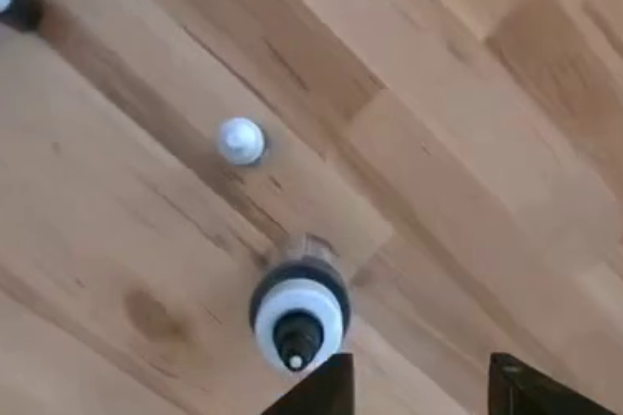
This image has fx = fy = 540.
How far does the TCP still need to travel forward to reach the level of the black bottle seen at (298, 319)?
a: 4 cm
b: 5 cm
c: 2 cm
Answer:
b
Determine whether the gripper is lined up with the black bottle seen at (298, 319) to a tolerance of 4.7 cm.
a: No
b: Yes
Answer:
b
